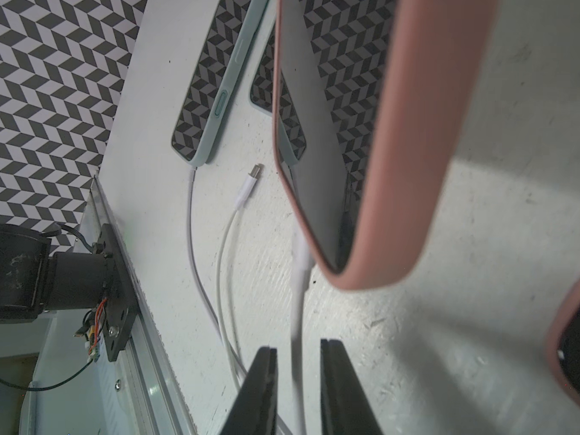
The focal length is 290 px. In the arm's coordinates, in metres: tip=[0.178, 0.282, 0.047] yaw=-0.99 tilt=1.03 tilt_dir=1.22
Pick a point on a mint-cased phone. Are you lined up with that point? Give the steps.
Mint-cased phone: pixel (224, 70)
Where the gripper would land if it went straight down: (351, 334)
Error right in the picture ≈ -0.093 m
Error up in the picture ≈ 0.172 m
Picture right, in the arm's axes = (cos(yaw), sin(yaw)) = (cos(-0.99), sin(-0.99)) = (0.549, -0.836)
Picture up, in the arm's axes = (-sin(yaw), cos(yaw)) = (0.836, 0.549)
Move = error right × picture right + error up × picture up = -0.093 × (0.549, -0.836) + 0.172 × (0.836, 0.549) = (0.093, 0.172) m
Goal = tip + move = (0.178, 0.282) + (0.093, 0.172) = (0.271, 0.454) m
Length of the move = √(0.093² + 0.172²) = 0.196 m
Lined up (within 0.02 m)? 0.196 ≥ 0.02, so no
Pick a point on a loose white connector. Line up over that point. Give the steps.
Loose white connector: pixel (251, 175)
Where the gripper would land if it went straight down: (351, 334)
Error right in the picture ≈ -0.063 m
Error up in the picture ≈ 0.082 m
Picture right, in the arm's axes = (cos(yaw), sin(yaw)) = (cos(-0.99), sin(-0.99)) = (0.549, -0.836)
Picture up, in the arm's axes = (-sin(yaw), cos(yaw)) = (0.836, 0.549)
Move = error right × picture right + error up × picture up = -0.063 × (0.549, -0.836) + 0.082 × (0.836, 0.549) = (0.034, 0.098) m
Goal = tip + move = (0.178, 0.282) + (0.034, 0.098) = (0.212, 0.380) m
Length of the move = √(0.034² + 0.098²) = 0.104 m
Lined up before the move (within 0.02 m)? 0.104 ≥ 0.02, so no
